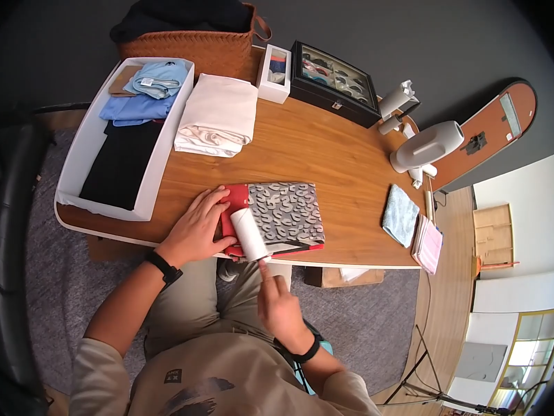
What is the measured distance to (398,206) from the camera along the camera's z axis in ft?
2.145

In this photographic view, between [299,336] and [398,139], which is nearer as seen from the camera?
[299,336]

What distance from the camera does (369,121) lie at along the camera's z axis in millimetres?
678

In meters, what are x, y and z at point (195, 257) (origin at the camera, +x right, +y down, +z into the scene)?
(-0.157, 0.095, 0.381)

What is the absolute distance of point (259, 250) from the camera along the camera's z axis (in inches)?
16.07

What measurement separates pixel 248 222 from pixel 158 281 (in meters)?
0.208

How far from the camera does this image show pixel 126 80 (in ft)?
1.155

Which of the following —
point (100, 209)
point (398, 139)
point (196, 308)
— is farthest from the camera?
point (398, 139)

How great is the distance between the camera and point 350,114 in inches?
26.00

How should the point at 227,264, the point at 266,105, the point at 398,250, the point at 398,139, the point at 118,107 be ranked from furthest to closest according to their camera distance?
the point at 227,264, the point at 398,139, the point at 398,250, the point at 266,105, the point at 118,107

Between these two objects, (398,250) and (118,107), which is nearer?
(118,107)

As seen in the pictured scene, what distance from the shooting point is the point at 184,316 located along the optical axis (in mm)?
462

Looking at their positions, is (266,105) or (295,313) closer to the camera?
(295,313)

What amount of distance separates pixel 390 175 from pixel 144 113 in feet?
2.574

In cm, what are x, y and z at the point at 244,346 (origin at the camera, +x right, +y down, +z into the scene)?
(-7.1, 31.9, 41.3)

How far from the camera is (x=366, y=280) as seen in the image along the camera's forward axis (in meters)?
1.205

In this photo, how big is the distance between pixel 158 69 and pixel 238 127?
245 mm

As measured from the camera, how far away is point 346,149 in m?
0.647

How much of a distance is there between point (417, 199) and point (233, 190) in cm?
74.4

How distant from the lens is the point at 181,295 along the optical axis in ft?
1.584

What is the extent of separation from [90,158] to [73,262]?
986 millimetres

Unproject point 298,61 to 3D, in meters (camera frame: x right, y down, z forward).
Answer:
(0.074, -0.472, 0.566)

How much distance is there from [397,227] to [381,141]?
34.7 cm
